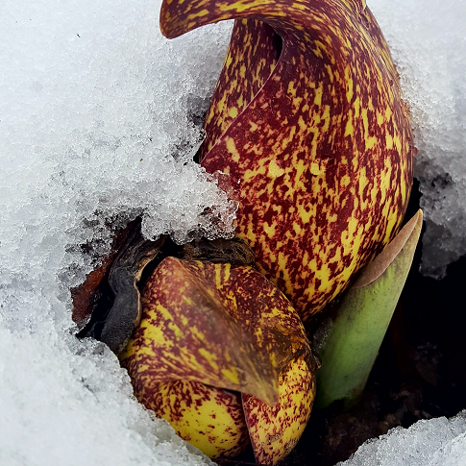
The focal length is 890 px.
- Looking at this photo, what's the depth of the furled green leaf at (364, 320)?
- About 26.0 centimetres
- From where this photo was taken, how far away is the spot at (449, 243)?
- About 31.4 centimetres
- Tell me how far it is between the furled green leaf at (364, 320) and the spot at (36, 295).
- About 9.3 centimetres
